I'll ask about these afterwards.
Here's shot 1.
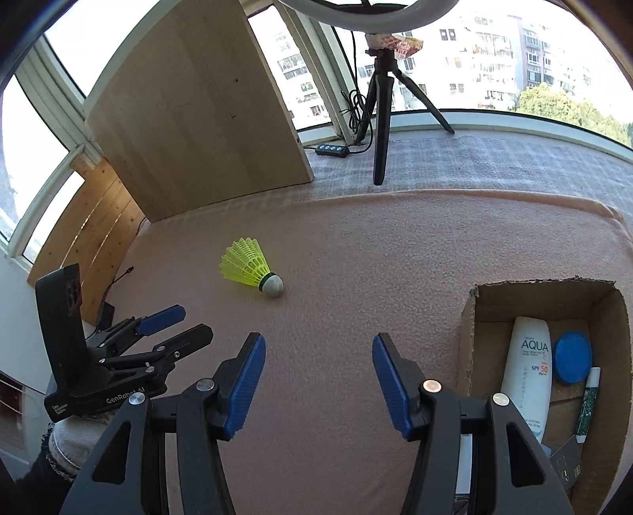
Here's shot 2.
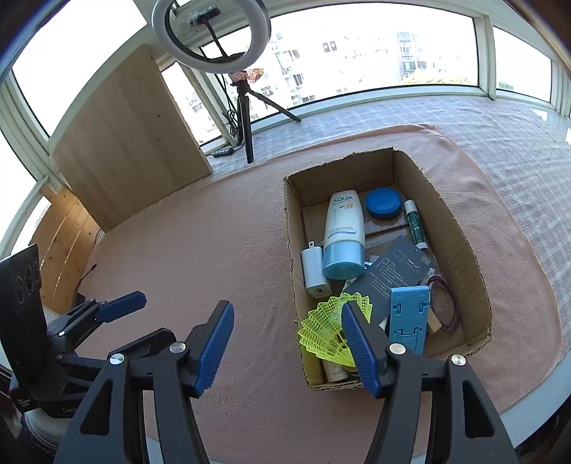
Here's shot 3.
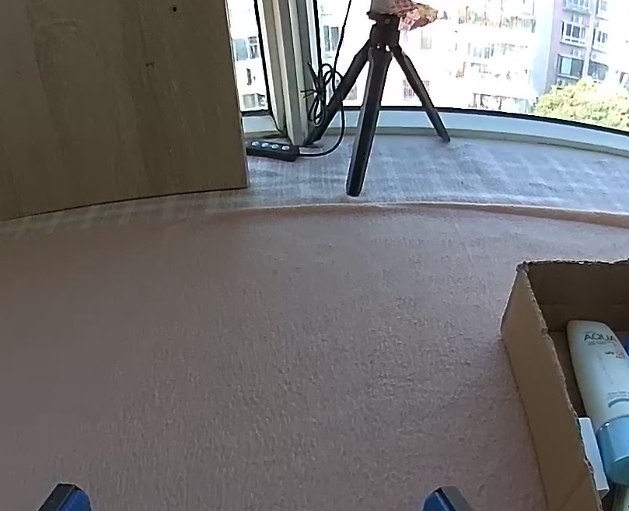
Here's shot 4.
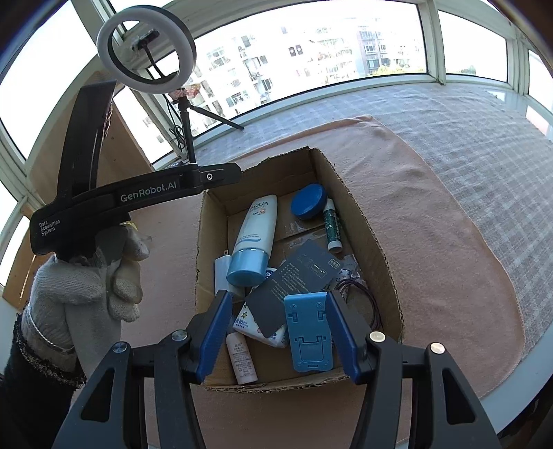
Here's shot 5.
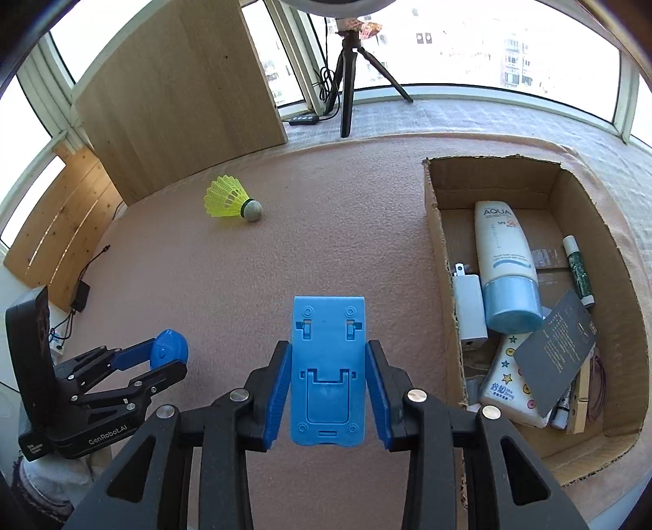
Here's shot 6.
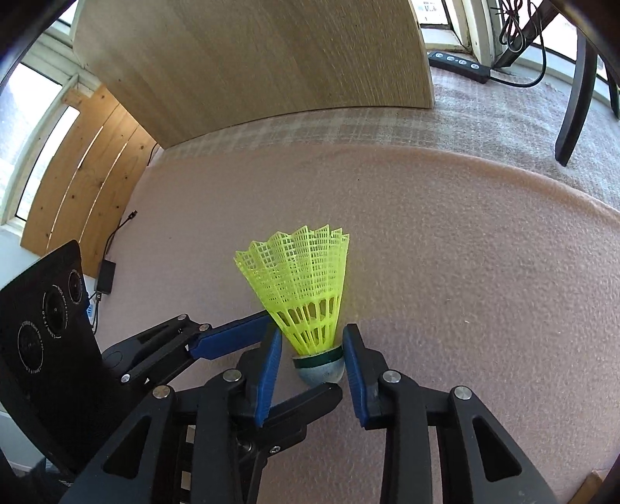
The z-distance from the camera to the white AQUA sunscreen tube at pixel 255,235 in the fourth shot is 23.4 centimetres.
